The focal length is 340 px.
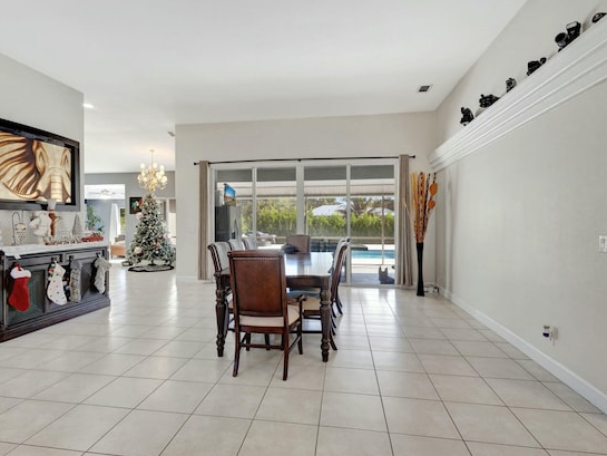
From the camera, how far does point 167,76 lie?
4505 mm

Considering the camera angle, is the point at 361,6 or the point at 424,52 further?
the point at 424,52

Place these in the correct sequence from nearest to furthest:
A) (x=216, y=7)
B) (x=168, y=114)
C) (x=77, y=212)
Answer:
(x=216, y=7), (x=77, y=212), (x=168, y=114)

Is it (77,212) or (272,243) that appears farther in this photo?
(272,243)

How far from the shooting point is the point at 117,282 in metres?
7.07

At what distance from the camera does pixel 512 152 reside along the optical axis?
3427mm

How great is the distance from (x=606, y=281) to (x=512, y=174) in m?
1.49

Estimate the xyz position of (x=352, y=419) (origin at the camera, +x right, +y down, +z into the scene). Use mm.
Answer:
(299, 1185, 2116)

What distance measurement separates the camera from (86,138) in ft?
25.1

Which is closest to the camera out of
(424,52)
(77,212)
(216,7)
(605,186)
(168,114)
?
(605,186)

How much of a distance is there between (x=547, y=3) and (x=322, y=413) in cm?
364

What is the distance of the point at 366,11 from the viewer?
3212 millimetres

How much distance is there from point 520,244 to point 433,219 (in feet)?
9.61

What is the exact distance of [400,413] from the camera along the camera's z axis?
7.23ft

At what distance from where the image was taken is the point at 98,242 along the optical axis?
464 centimetres

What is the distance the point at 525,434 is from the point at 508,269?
189 cm

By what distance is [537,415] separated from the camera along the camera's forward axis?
220 centimetres

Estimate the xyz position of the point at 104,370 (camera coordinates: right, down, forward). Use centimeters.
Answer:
(-166, 118, 276)

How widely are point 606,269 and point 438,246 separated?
3.86 m

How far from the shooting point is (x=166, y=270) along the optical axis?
9.00 meters

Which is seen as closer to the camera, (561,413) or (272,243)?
(561,413)

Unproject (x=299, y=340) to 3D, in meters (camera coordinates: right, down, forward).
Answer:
(-0.05, 1.05, 3.17)

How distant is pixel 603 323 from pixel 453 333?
166 centimetres
